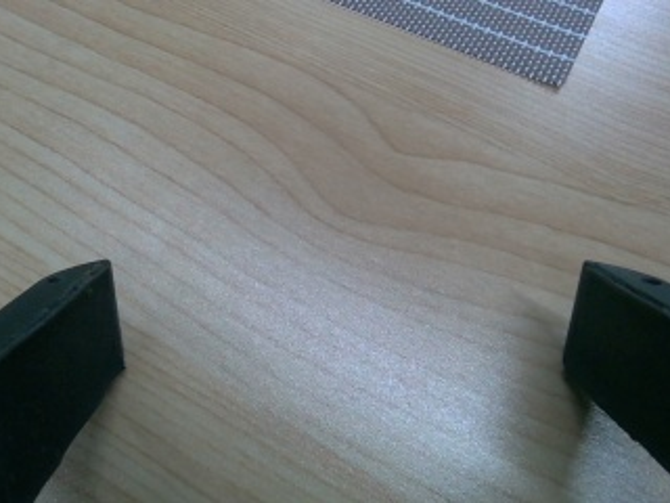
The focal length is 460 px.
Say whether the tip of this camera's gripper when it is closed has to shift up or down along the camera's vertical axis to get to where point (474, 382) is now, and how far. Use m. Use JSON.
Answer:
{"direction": "down", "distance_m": 0.021}

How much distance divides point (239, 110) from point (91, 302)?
0.073 meters

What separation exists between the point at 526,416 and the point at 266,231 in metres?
0.069

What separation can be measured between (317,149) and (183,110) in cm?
4.0

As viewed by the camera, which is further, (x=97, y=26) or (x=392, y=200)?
(x=97, y=26)

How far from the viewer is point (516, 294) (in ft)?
0.350

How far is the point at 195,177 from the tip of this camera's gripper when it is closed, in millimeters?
44

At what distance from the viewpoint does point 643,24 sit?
0.151 metres

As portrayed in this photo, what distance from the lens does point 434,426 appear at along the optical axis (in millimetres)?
93

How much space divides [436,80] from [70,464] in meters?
0.132

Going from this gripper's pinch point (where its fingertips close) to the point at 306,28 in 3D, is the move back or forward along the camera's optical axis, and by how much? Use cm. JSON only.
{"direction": "forward", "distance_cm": 2.9}

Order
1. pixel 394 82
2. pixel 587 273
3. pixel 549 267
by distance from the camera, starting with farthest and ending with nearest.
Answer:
pixel 394 82, pixel 549 267, pixel 587 273

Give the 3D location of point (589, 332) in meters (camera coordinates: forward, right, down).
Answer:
(0.082, 0.044, 0.014)

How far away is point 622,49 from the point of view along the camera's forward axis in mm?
145

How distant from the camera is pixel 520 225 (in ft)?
0.377

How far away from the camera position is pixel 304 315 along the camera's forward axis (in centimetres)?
10.1

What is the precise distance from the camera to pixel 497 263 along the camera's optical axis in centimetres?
11.0

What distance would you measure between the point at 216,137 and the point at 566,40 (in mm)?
111

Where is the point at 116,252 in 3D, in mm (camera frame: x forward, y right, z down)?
(104, -52, 0)

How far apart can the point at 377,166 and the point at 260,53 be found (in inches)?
2.09

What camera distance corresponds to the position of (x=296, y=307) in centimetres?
10.2

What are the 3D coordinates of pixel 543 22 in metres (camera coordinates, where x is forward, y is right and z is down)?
(0.149, 0.066, -0.073)

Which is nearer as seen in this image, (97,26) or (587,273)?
(587,273)

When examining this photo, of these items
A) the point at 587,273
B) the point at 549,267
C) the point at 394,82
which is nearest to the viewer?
the point at 587,273

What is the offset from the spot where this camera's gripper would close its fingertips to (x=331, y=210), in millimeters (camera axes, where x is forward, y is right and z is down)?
(1, -1, -16)

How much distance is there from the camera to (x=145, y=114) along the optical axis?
12.3cm

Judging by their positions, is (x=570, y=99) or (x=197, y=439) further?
(x=570, y=99)
